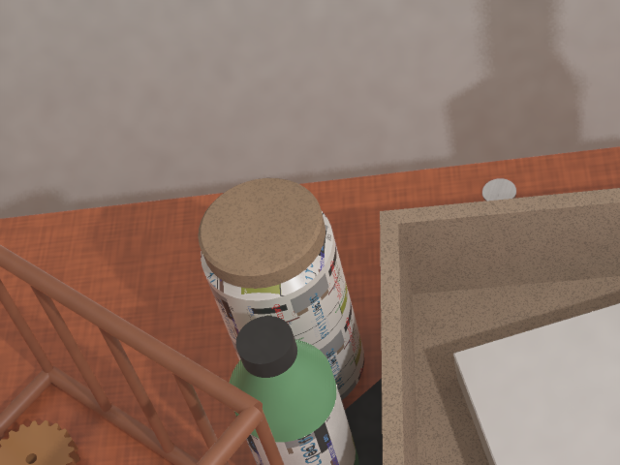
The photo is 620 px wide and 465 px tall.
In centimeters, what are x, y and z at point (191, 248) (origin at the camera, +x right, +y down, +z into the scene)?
(-8.2, 1.1, 89.1)

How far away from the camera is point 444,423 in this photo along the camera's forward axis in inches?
30.07

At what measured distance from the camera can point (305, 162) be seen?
1269mm

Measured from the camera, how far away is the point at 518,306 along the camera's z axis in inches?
31.78

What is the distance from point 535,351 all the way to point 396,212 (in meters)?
0.117

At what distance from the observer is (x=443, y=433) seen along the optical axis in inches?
29.91

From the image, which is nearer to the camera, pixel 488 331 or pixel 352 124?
pixel 488 331

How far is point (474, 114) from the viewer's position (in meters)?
1.216

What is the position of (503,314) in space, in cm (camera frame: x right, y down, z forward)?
(12.1, 5.1, 80.6)

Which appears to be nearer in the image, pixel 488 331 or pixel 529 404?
pixel 529 404

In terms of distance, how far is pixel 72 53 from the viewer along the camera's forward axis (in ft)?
3.805

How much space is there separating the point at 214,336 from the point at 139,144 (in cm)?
45.2

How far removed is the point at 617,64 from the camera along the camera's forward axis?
1165 mm

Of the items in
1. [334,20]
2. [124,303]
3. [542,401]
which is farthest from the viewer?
[334,20]

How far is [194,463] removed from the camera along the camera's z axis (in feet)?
2.517

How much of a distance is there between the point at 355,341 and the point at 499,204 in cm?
11.9

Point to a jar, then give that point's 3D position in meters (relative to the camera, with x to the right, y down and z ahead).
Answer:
[281,269], at (-0.015, 0.020, 0.680)

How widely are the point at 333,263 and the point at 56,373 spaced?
22.5 centimetres
